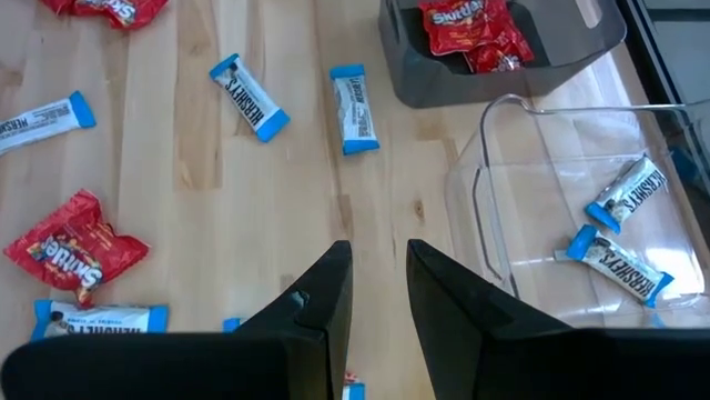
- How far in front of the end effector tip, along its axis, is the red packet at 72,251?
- 14.7 centimeters
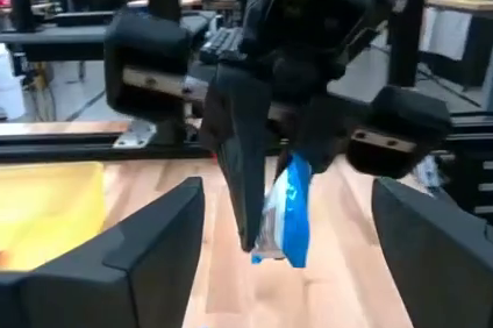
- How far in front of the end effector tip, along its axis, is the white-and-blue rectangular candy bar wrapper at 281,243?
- 2.7 centimeters
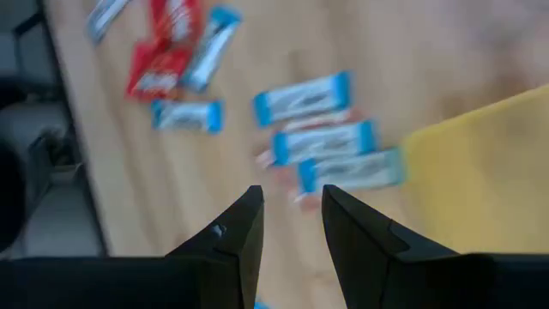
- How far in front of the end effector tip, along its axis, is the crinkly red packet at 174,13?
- 27.0 centimeters
